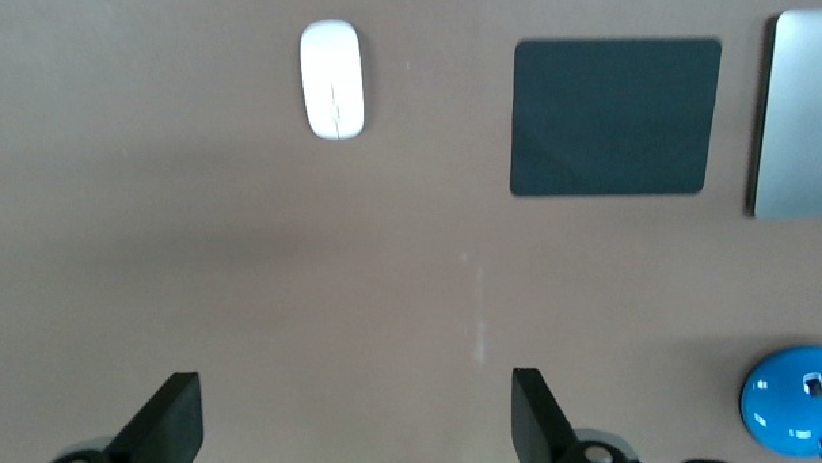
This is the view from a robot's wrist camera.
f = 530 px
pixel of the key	not in the image
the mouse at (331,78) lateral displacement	left by 2.0 inches
